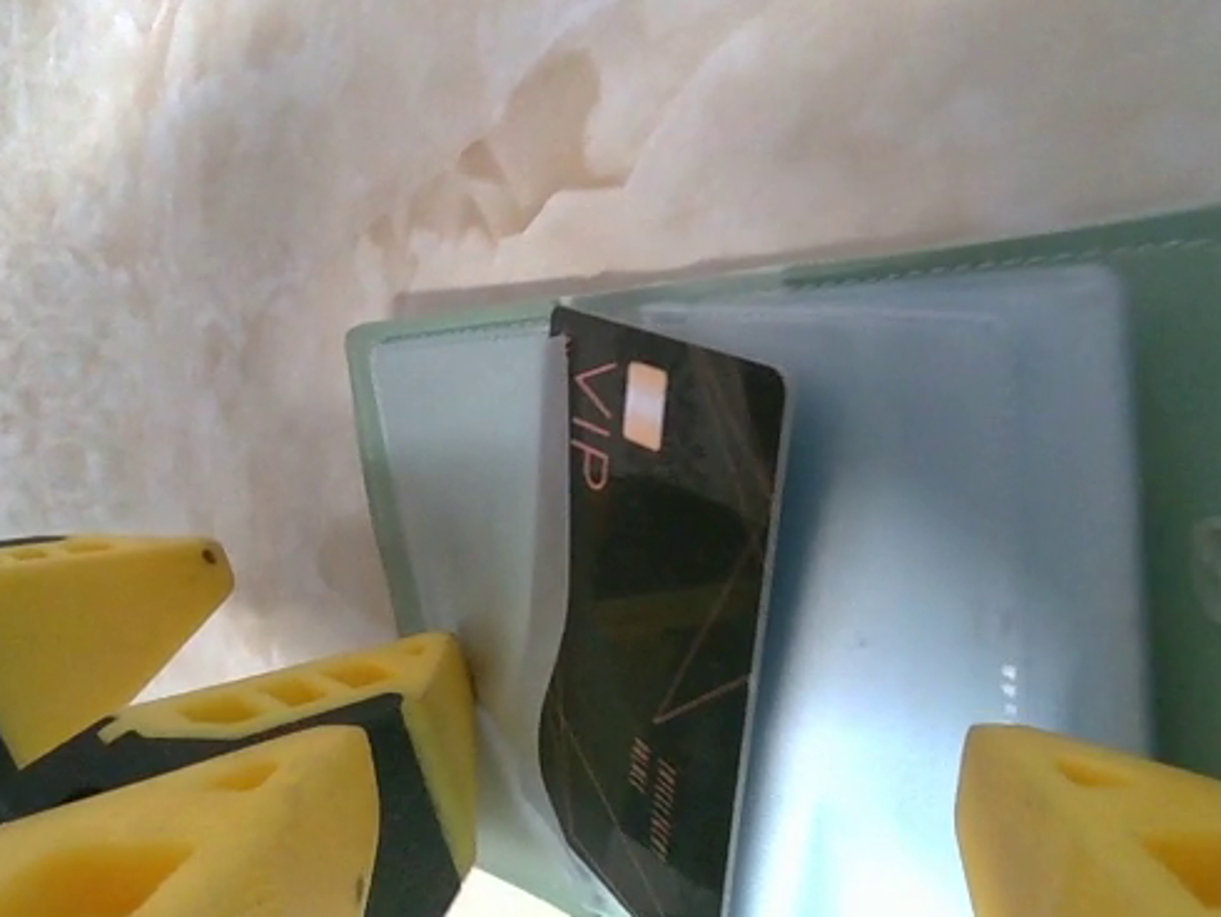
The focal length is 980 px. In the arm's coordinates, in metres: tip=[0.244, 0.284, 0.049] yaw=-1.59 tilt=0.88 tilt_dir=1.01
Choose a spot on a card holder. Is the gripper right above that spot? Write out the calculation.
Card holder: at (958, 492)
Spot straight below the gripper: (900, 679)
Gap right in the image ≈ 0.008 m
Gap up in the image ≈ 0.023 m
Image right, in the arm's axes = (cos(yaw), sin(yaw)) = (cos(-1.59), sin(-1.59)) = (-0.019, -1.000)
Image up, in the arm's axes = (-sin(yaw), cos(yaw)) = (1.000, -0.019)
Move = gap right × image right + gap up × image up = 0.008 × (-0.019, -1.000) + 0.023 × (1.000, -0.019) = (0.023, -0.008) m
Goal = tip + move = (0.244, 0.284) + (0.023, -0.008) = (0.267, 0.276) m
Distance to move = √(0.023² + (-0.008)²) = 0.024 m
Lined up (within 0.02 m)? 0.024 ≥ 0.02, so no
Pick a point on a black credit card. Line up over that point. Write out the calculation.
Black credit card: at (674, 619)
Spot straight below the gripper: (900, 679)
Gap right in the image ≈ -0.033 m
Gap up in the image ≈ 0.002 m
Image right, in the arm's axes = (cos(yaw), sin(yaw)) = (cos(-1.59), sin(-1.59)) = (-0.019, -1.000)
Image up, in the arm's axes = (-sin(yaw), cos(yaw)) = (1.000, -0.019)
Move = gap right × image right + gap up × image up = -0.033 × (-0.019, -1.000) + 0.002 × (1.000, -0.019) = (0.003, 0.033) m
Goal = tip + move = (0.244, 0.284) + (0.003, 0.033) = (0.247, 0.317) m
Distance to move = √(0.003² + 0.033²) = 0.033 m
Lined up already (within 0.02 m)? 0.033 ≥ 0.02, so no
